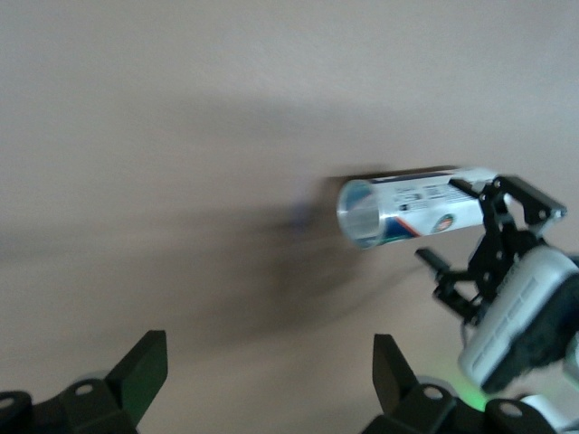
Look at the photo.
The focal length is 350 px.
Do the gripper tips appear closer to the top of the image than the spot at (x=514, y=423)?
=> Yes
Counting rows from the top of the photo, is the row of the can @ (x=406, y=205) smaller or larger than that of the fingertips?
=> Smaller
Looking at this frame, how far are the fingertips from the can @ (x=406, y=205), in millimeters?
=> Approximately 239mm
